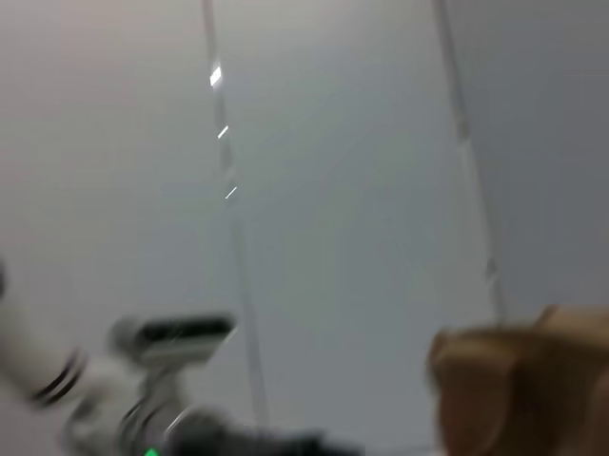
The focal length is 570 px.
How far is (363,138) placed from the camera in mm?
930

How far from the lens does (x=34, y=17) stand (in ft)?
2.713

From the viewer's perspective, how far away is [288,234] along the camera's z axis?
87.3cm

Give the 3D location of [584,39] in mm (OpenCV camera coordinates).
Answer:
(359, -250, 763)

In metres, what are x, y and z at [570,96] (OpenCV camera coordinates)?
(0.355, -0.182, 0.795)

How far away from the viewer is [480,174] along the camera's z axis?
98.2 centimetres

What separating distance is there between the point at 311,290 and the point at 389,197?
19.9 cm

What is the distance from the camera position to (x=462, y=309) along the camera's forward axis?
36.54 inches

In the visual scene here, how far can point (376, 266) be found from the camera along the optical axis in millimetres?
901

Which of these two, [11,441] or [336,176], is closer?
[11,441]

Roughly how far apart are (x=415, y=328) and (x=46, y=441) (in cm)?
54.2

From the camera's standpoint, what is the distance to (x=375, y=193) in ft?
3.018

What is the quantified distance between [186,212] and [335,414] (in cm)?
36.9

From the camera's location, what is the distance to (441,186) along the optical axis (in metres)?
0.952

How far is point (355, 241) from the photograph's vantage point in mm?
899

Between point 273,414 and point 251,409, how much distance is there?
0.108ft

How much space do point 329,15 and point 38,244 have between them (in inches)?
22.43

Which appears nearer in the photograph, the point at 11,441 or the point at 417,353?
the point at 11,441

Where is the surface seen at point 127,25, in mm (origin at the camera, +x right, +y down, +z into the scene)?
(-272, -303, 860)

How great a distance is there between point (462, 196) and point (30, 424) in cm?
71.9

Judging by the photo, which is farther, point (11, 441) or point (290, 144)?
point (290, 144)
